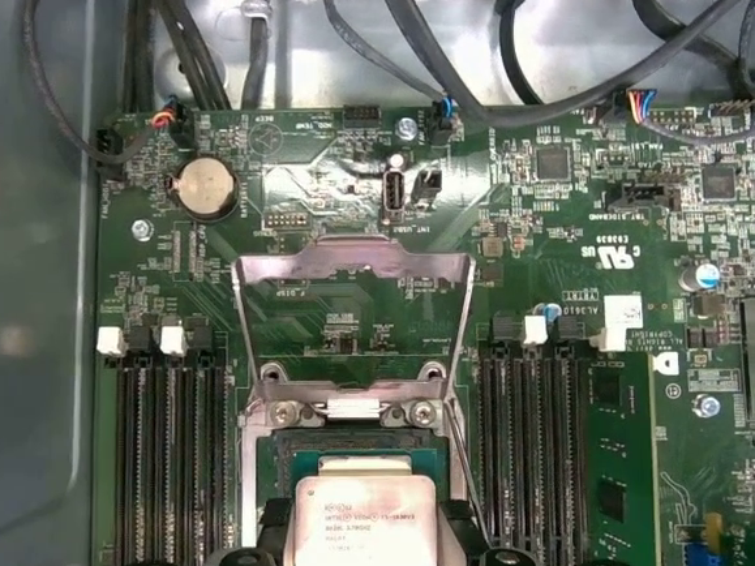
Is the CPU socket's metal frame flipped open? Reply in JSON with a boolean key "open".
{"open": true}
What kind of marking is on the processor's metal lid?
Lines of small printed text
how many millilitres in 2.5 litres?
2500 mL
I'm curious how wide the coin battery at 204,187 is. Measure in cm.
2.2 centimeters
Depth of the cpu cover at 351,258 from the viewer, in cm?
18.5 centimeters
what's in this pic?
A top-down view of a green server motherboard in a metal chassis, with a CPU held over its open socket and memory slots on both sides.
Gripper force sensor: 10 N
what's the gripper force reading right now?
The gripper force sensor reads 10 N.
